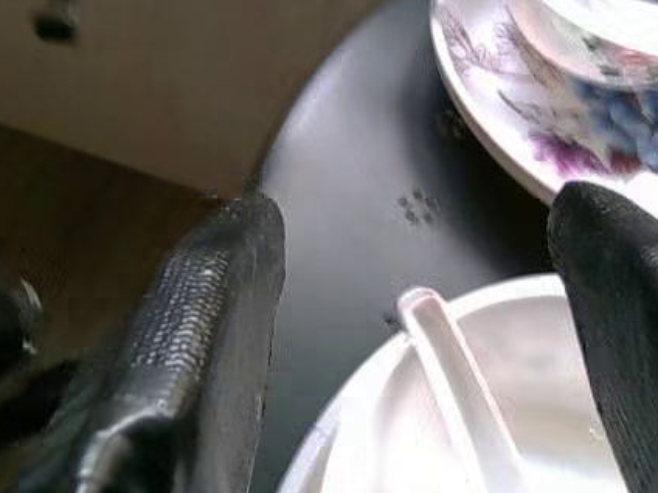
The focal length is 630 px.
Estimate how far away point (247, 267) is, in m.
0.07
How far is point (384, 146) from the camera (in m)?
0.27
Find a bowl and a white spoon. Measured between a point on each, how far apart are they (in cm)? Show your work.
Bowl: at (606, 37), depth ~ 25.8 cm
White spoon: at (488, 453), depth ~ 17.8 cm
Offset across the image ~ 15.0 cm
Depth offset = 25.8 - 17.8 = 8.0 cm
Straight-line distance = sqrt(offset across the image**2 + depth offset**2) = sqrt(15.0**2 + 8.0**2) = 17.0 cm
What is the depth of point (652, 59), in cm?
26.1
